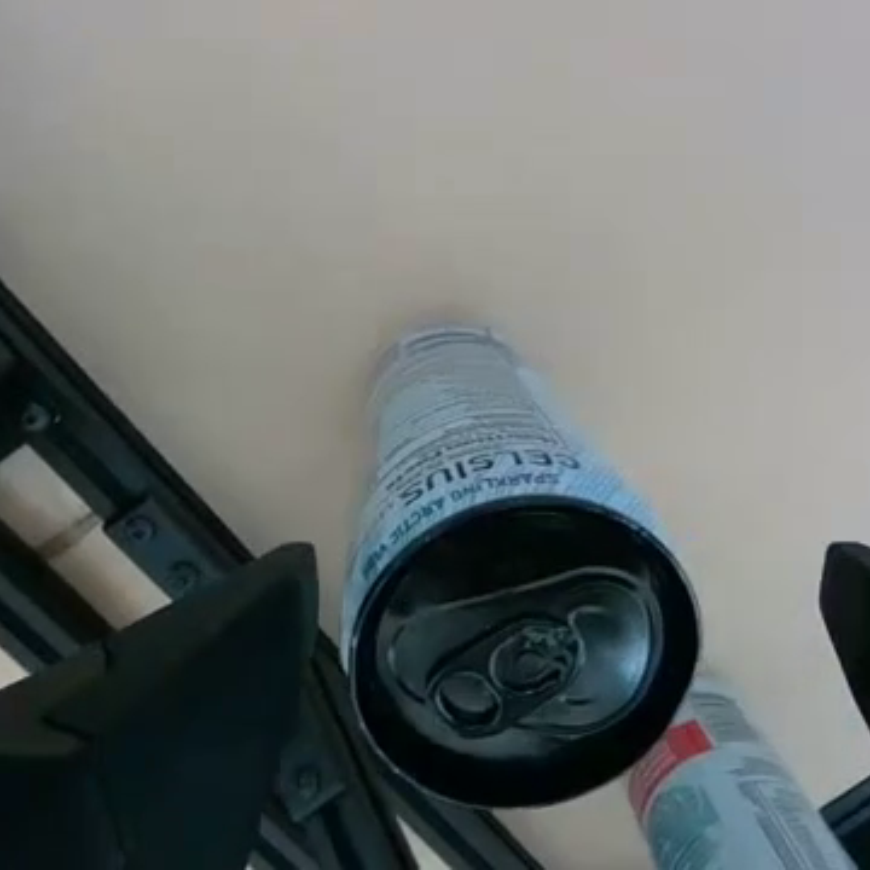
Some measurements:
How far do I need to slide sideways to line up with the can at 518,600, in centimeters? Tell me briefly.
Estimate: 0.8 cm to the left.

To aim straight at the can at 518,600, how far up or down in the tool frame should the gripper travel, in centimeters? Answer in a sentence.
Moving 0.5 cm down aligns it.

